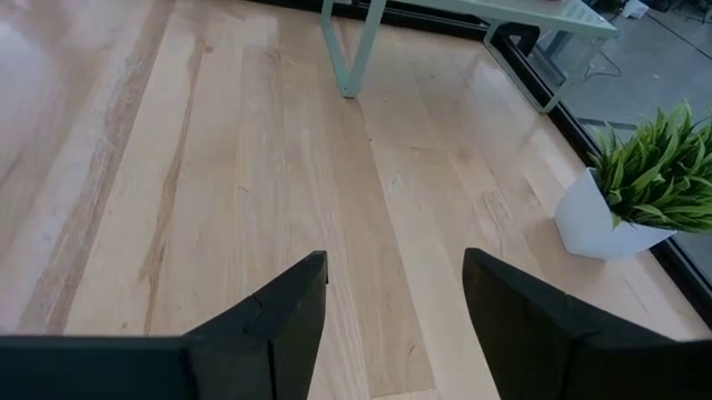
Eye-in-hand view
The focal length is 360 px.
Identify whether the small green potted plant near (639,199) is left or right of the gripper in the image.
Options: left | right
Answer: right
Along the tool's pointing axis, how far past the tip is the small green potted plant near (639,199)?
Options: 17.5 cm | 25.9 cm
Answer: 17.5 cm
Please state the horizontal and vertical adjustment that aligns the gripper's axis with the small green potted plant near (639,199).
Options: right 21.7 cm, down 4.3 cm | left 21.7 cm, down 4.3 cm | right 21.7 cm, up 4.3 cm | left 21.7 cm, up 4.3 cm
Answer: right 21.7 cm, down 4.3 cm
